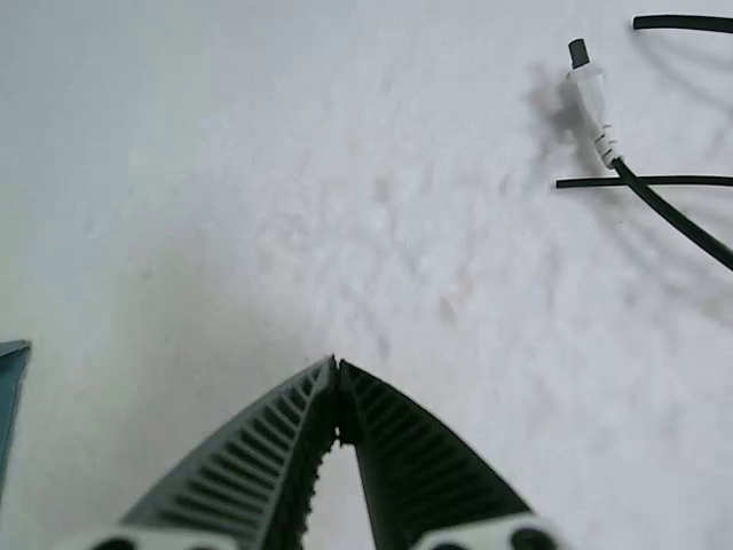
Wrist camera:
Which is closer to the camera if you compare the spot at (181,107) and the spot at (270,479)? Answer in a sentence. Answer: Between the spot at (181,107) and the spot at (270,479), the one that comes first in depth is the spot at (270,479).
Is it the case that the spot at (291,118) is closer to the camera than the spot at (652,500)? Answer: No.
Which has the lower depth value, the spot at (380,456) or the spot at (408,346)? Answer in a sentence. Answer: Of the two, the spot at (380,456) and the spot at (408,346), the one nearest the camera is the spot at (380,456).
